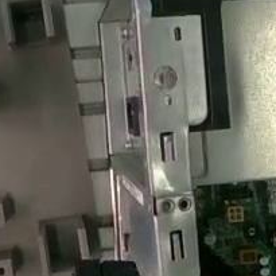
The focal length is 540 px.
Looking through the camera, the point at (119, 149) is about 37.1 centimeters away.
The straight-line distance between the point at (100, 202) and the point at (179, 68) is 19.0 centimeters.
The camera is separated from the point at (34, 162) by 36.7 centimeters.
